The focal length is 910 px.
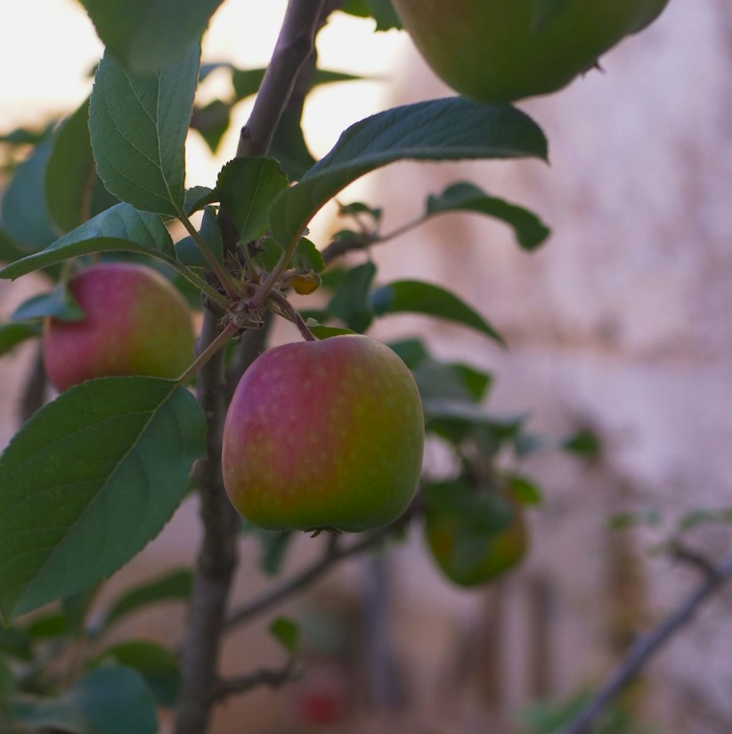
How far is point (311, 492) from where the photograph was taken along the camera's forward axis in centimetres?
31

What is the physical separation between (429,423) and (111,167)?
36 centimetres

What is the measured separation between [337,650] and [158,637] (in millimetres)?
562

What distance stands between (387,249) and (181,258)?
8.18 ft

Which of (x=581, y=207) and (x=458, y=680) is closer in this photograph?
(x=581, y=207)

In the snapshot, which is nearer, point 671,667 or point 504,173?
point 671,667

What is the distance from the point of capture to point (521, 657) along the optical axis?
1979 mm

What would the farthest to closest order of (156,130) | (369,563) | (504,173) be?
1. (369,563)
2. (504,173)
3. (156,130)

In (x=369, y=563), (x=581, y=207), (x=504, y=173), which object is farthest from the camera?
(x=369, y=563)

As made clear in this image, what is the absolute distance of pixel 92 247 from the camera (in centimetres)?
31

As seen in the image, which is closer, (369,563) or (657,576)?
(657,576)

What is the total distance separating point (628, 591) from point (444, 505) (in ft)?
3.44

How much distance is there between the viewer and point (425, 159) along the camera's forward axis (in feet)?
0.87

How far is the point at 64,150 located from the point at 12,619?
0.85ft

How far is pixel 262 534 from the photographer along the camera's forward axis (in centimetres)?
67

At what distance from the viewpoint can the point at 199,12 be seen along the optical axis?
241mm

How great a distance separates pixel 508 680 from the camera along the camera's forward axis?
2036mm

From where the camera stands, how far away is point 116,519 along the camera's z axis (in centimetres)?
32

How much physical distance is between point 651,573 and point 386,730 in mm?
1060

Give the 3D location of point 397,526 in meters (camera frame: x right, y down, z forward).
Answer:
(0.02, 0.11, 0.64)

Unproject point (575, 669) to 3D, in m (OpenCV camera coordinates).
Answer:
(0.41, 0.60, 1.78)

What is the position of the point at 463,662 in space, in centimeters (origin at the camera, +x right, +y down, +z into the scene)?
(24, 72, 220)

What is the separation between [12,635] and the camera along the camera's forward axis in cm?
65
